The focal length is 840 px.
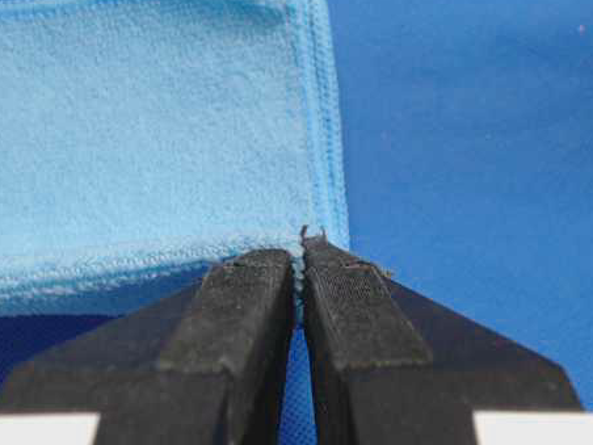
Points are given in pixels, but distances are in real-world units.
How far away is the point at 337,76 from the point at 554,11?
0.066 metres

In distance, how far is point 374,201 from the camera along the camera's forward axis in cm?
21.9

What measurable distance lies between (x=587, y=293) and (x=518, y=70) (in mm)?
64

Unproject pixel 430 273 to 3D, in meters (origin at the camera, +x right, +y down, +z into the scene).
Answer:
(0.034, 0.013, 0.213)

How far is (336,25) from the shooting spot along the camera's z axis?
0.766ft

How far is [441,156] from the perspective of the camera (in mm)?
223

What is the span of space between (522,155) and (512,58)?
0.029 meters

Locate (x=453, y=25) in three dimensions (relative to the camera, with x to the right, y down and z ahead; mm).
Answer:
(45, -56, 238)

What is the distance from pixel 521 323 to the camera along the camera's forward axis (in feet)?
0.689

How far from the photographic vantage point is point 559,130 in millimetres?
226

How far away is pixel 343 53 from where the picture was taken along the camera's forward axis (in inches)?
9.10

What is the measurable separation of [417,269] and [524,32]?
7.7cm

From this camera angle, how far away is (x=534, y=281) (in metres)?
0.213

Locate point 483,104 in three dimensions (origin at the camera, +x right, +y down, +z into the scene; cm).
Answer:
(5.1, -3.2, 22.8)

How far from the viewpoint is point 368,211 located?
218 millimetres

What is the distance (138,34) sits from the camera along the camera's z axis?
223 mm

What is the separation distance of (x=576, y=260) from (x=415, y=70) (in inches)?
2.64
